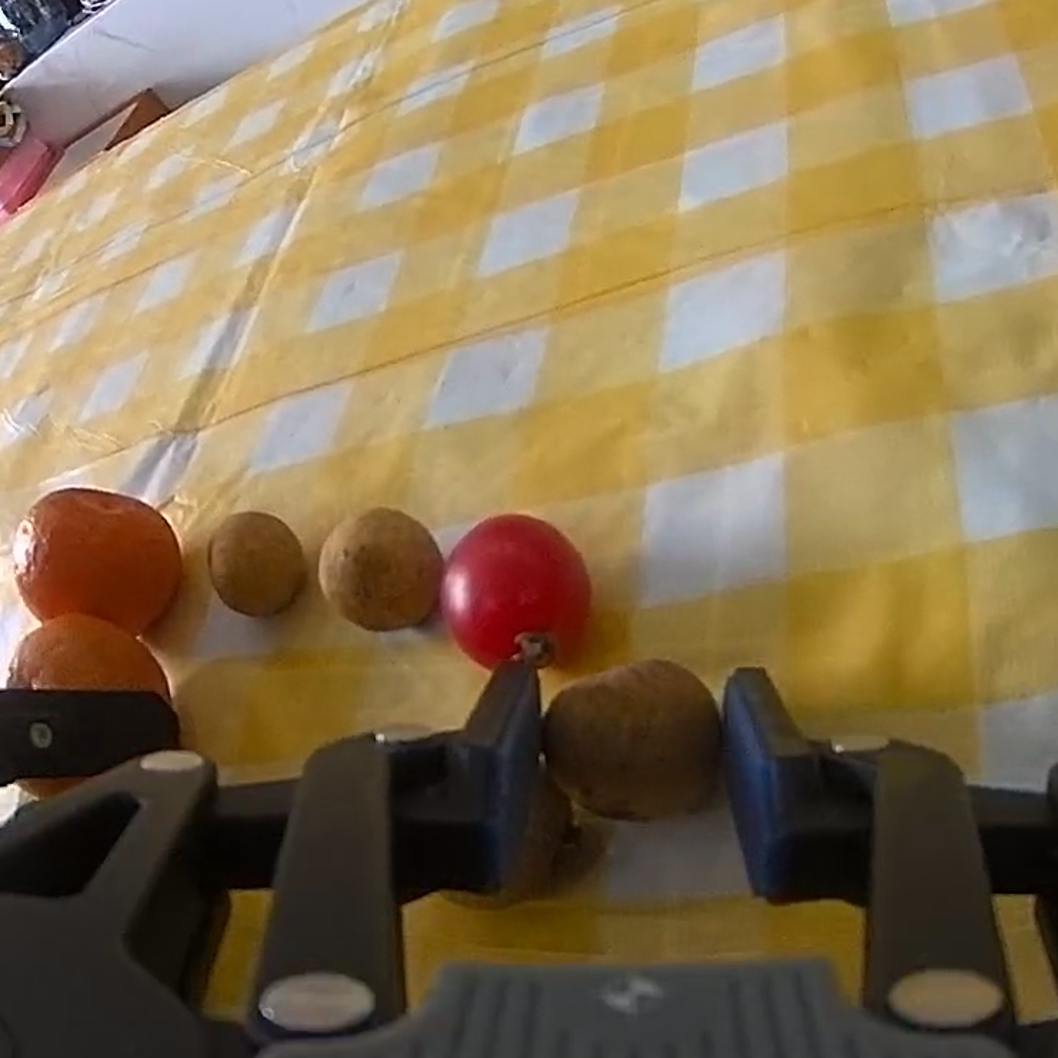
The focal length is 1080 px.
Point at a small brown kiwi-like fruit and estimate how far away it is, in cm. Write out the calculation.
Position in the image: (631, 737)
Edges: (621, 667), (646, 818)
Size in pixels = √((646 - 621)² + (818 - 667)²) = 153 px
Actual size ≈ 2.1 cm
Depth = focal length × actual size / size in pixels = 1080 × 2.1 / 153 = 14.8 cm
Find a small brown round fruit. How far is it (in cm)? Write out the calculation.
Position in the image: (259, 563)
Edges: (218, 526), (292, 600)
Size in pixels = √((292 - 218)² + (600 - 526)²) = 105 px
Actual size ≈ 2.5 cm
Depth = focal length × actual size / size in pixels = 1080 × 2.5 / 105 = 25.7 cm
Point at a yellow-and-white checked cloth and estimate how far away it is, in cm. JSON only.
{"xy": [868, 222], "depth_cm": 23.4}
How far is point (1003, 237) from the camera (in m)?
0.213
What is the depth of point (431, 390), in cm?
27.0
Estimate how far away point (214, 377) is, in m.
0.335
